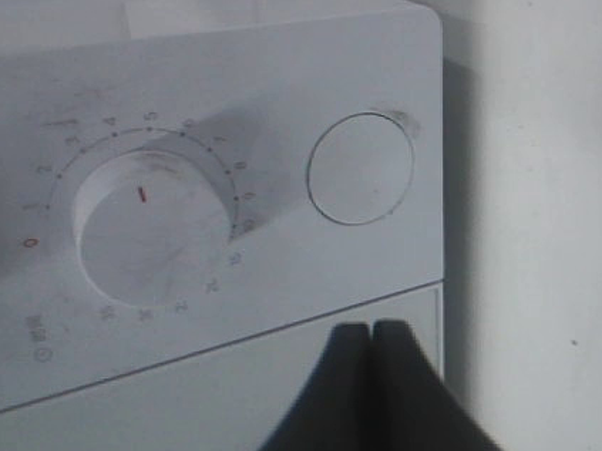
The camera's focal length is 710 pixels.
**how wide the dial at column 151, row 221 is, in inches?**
1.4

